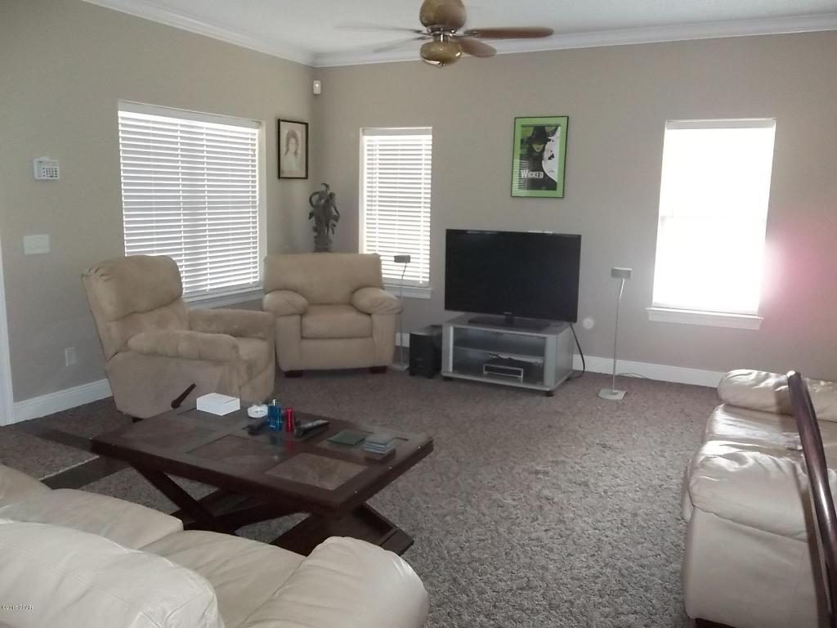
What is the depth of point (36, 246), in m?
4.103
